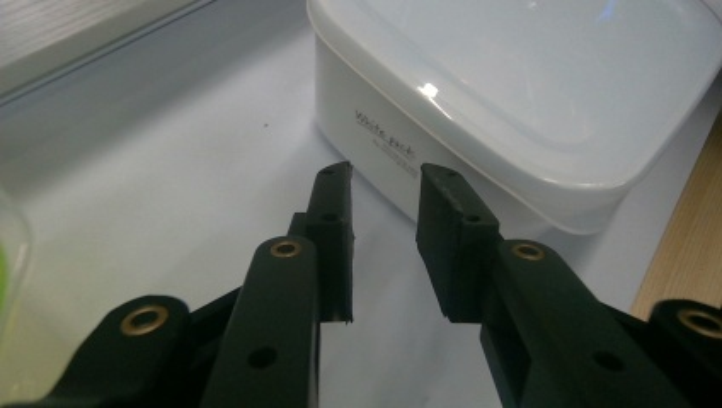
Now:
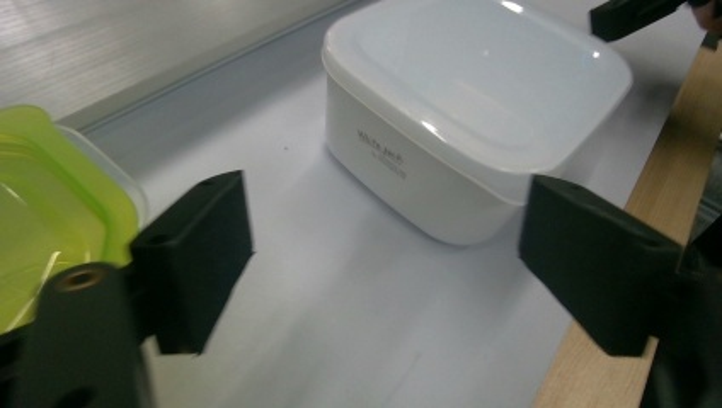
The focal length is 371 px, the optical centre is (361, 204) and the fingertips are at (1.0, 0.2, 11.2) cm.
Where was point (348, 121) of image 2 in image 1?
[342, 96]
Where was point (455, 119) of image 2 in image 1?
[486, 101]
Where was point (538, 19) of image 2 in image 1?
out of view
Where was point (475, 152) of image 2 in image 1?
[513, 152]
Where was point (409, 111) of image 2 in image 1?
[423, 88]
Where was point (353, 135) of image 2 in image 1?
[349, 115]
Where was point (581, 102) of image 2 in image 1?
[657, 85]
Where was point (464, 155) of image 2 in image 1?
[496, 156]
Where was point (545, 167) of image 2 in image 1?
[610, 182]
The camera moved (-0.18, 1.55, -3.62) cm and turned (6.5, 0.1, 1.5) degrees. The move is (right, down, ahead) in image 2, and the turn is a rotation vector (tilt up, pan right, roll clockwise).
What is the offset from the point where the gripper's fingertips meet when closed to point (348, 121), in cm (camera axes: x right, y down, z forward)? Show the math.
Same point in image 1: (342, 96)
Lens distortion: small
Without the rotation = (342, 96) rotated by (-6.5, -0.1, -1.5) degrees = (340, 141)
Shift in y = 141 - 121 = 20 px
Pixels from centre = 141 - 204 = -63 px
Depth = (focal length * move down - pixels from centre * move ahead) / shift = (371 * 1.55 - (-63) * (-3.62)) / 20 = (575.05 - 228.06) / 20 = 346.99 / 20 = 17.3 cm
Right of the camera = (x - centre x) * depth / focal length = (348 - 361) * 17.3 / 371 = -0.6 cm
Down from the camera = (y - centre y) * depth / focal length = (121 - 204) * 17.3 / 371 = -3.9 cm
From the fingertips = (right, down, depth) - fingertips = (-0.6, -3.9, 17.3) - (1.0, 0.2, 11.2) = (-1.6, -4.1, 6.1) cm
Between the fingers? no
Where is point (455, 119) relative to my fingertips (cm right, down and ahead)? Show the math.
Same point in image 1: (486, 101)
Lens distortion: small
Without the rotation = (486, 101) rotated by (-6.5, -0.1, -1.5) degrees = (480, 142)
Shift in x = 480 - 455 = 25 px
Pixels from centre = 480 - 361 = 119 px
Depth = (focal length * move right - pixels from centre * move ahead) / shift = (371 * (-0.18) - 119 * (-3.62)) / 25 = (-66.78 - (-430.78)) / 25 = 364 / 25 = 14.6 cm
Right of the camera = (x - centre x) * depth / focal length = (455 - 361) * 14.6 / 371 = 3.7 cm
Down from the camera = (y - centre y) * depth / focal length = (119 - 204) * 14.6 / 371 = -3.3 cm
From the fingertips = (right, down, depth) - fingertips = (3.7, -3.3, 14.6) - (1.0, 0.2, 11.2) = (2.7, -3.5, 3.4) cm
Between the fingers? no
